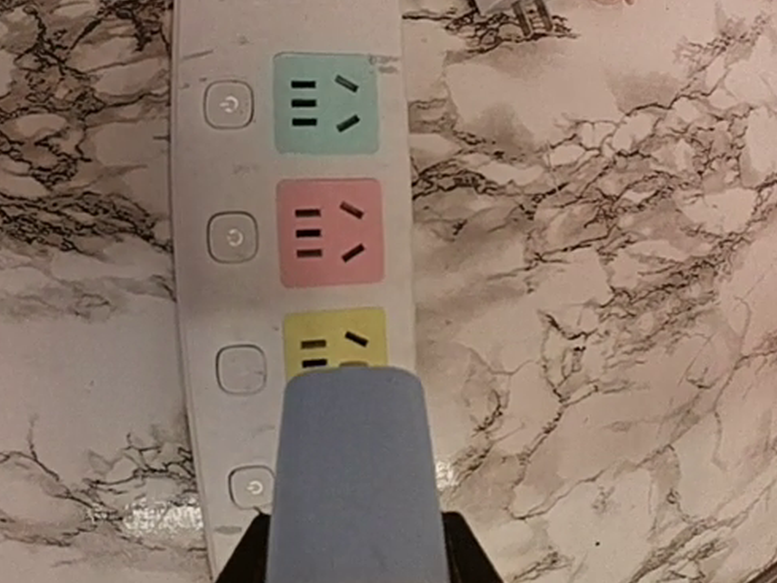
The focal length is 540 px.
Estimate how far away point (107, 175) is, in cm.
18.0
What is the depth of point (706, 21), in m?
0.253
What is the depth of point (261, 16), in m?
0.161
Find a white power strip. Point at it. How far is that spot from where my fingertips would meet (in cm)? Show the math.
Where the fingertips would meet: at (359, 539), depth ≈ 9.3 cm
White power strip: at (289, 110), depth ≈ 16.5 cm
Ahead = object depth − fingertip depth = 16.5 − 9.3 = 7.2 cm
Right of the fingertips ≈ -2.1 cm
Down from the fingertips ≈ -10.1 cm
Distance = √(ahead² + right² + down²) = √(7.2² + (-2.1)² + (-10.1)²) = 12.6 cm
